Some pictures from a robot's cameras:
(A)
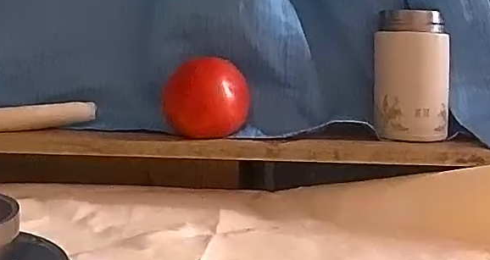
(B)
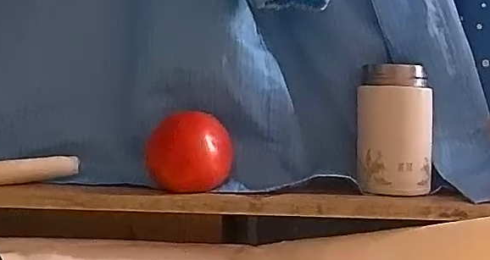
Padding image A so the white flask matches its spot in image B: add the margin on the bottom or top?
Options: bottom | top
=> top
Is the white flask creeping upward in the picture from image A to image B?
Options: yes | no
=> no
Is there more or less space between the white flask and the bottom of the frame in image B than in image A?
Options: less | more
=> less
